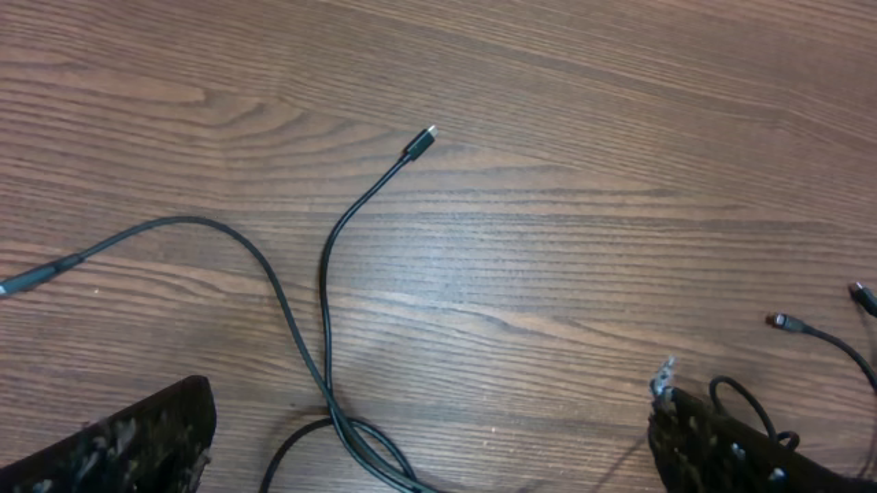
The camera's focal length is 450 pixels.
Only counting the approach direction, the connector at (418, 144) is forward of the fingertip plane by 0.261 m.
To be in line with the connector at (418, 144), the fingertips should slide 0.016 m left.
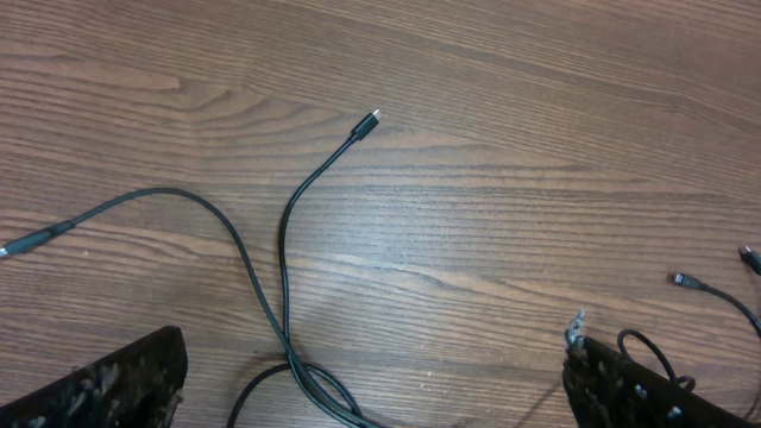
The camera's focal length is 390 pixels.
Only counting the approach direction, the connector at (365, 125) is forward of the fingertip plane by 0.262 m.
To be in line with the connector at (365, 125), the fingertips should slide 0.014 m left.
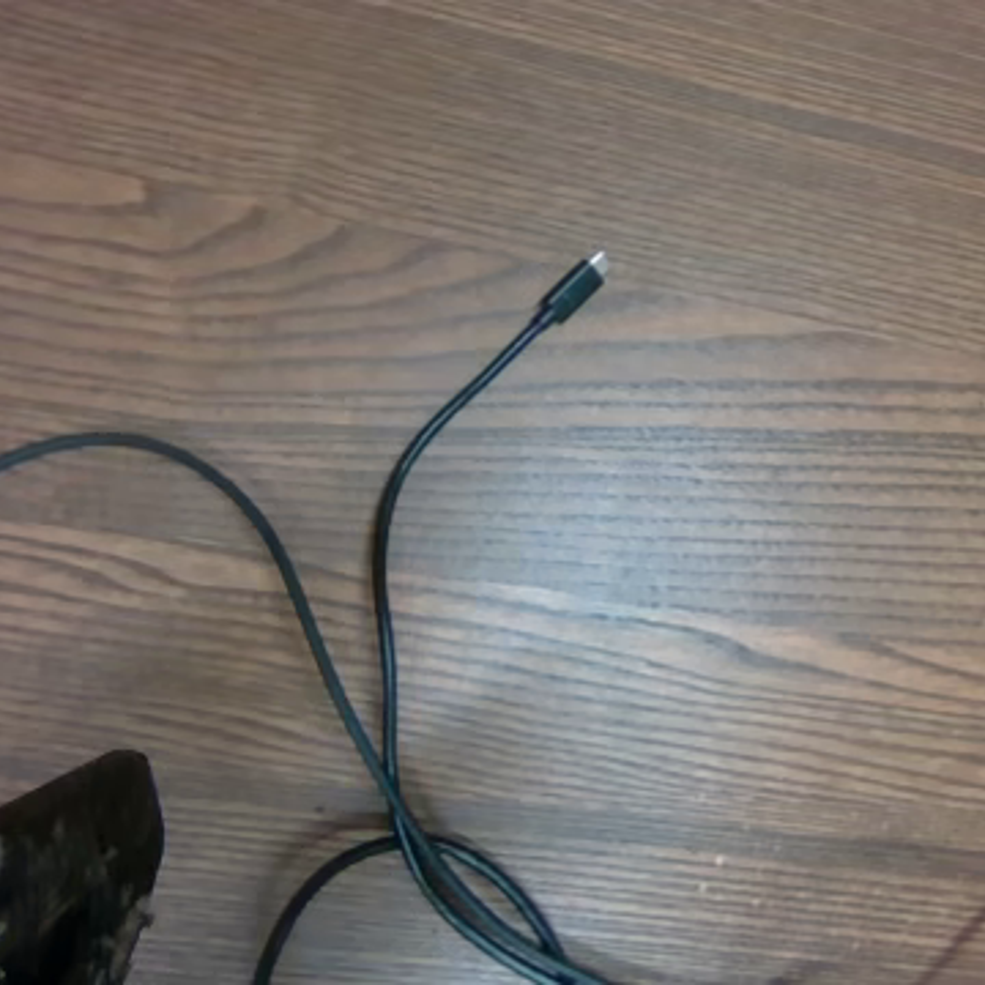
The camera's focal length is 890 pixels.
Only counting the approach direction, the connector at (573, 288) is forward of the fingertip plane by 0.262 m.
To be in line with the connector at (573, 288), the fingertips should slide 0.014 m left.
